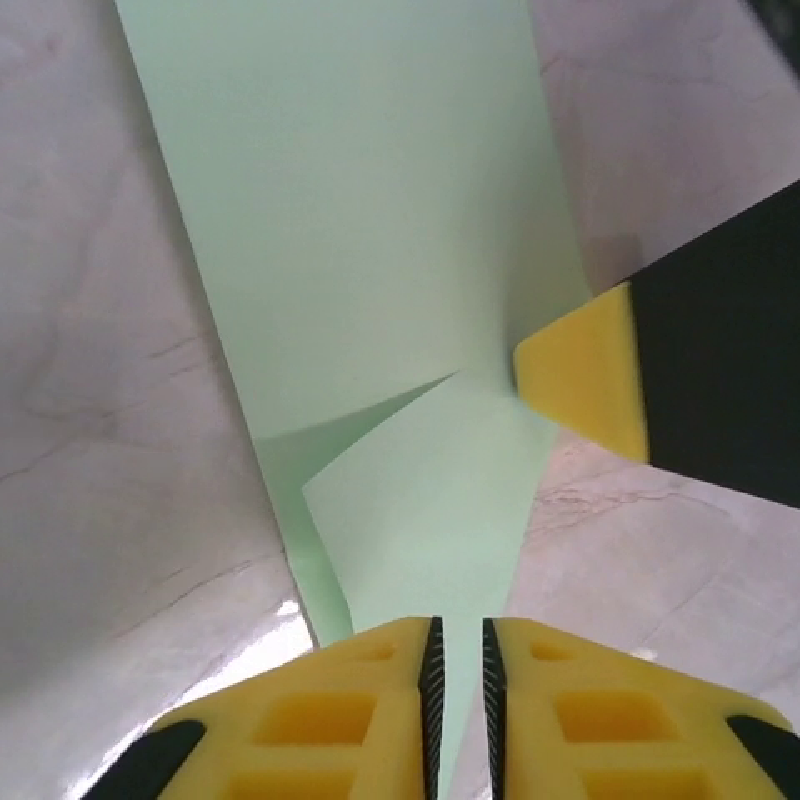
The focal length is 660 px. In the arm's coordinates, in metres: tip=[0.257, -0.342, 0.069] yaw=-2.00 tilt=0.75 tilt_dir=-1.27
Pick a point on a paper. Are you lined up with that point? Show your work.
Paper: pixel (420, 512)
Spot straight below the gripper: (325, 579)
Offset right in the picture ≈ 0.022 m
Offset up in the picture ≈ 0.012 m
Picture right, in the arm's axes = (cos(yaw), sin(yaw)) = (cos(-2.00), sin(-2.00)) = (-0.416, -0.909)
Picture up, in the arm's axes = (-sin(yaw), cos(yaw)) = (0.909, -0.416)
Move = offset right × picture right + offset up × picture up = 0.022 × (-0.416, -0.909) + 0.012 × (0.909, -0.416) = (0.002, -0.025) m
Goal = tip + move = (0.257, -0.342) + (0.002, -0.025) = (0.259, -0.367) m
Length of the move = √(0.002² + (-0.025)²) = 0.025 m
Lined up (within 0.02 m)? 0.025 ≥ 0.02, so no
